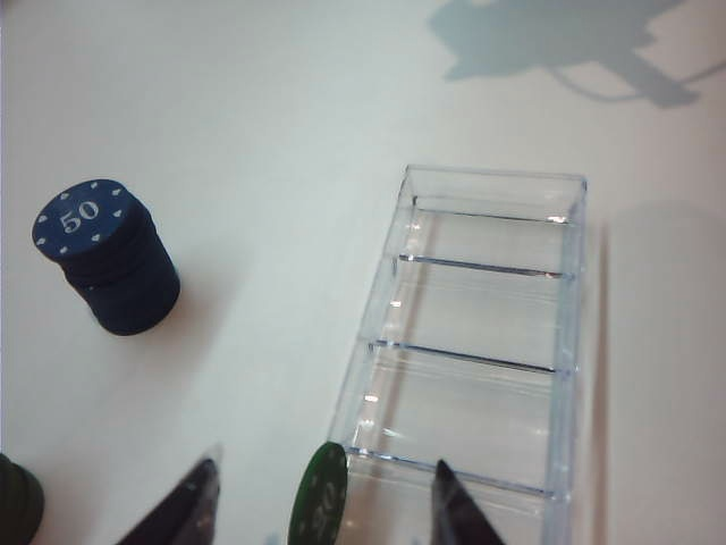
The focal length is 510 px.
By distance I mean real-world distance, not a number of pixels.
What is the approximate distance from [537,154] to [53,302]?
0.800 ft

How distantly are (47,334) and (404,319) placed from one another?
0.536 feet

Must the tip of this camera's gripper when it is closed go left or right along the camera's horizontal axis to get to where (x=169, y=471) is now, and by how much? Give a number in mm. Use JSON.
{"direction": "left", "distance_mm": 66}

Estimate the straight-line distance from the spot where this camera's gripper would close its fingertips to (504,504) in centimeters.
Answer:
9.8

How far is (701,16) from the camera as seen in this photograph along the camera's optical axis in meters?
0.295

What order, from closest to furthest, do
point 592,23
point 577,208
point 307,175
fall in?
point 577,208 → point 307,175 → point 592,23

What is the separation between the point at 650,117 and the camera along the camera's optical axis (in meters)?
0.257

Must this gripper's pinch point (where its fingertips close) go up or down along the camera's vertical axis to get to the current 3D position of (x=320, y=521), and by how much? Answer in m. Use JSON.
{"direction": "down", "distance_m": 0.036}

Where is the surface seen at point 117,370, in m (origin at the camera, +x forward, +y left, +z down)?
(0.220, 0.108, 0.041)

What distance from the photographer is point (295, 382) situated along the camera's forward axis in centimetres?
20.5

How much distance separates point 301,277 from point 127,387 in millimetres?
85

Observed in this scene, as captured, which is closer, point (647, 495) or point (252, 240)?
point (647, 495)

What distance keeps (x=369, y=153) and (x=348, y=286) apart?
0.274 feet

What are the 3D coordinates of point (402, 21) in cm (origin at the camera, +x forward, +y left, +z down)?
(33.9, -1.9, -16.6)

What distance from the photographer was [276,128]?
0.972 feet

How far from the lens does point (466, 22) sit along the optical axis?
0.328 meters

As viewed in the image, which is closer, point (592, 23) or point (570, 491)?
point (570, 491)

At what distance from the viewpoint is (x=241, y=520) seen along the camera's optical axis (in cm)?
17.8

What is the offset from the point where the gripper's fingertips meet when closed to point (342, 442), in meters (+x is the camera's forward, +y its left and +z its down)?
(0.094, 0.002, 0.024)

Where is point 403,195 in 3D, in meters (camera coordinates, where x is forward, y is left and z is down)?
(0.253, -0.015, -0.038)

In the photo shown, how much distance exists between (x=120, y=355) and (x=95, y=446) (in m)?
0.039

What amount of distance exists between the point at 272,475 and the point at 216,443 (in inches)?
1.04

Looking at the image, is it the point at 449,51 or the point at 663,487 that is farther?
the point at 449,51

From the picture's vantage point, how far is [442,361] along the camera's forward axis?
0.658 feet

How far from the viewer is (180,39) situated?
0.368 m

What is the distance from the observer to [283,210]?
0.849 feet

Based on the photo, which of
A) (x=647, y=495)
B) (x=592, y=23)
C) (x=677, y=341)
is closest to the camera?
(x=647, y=495)
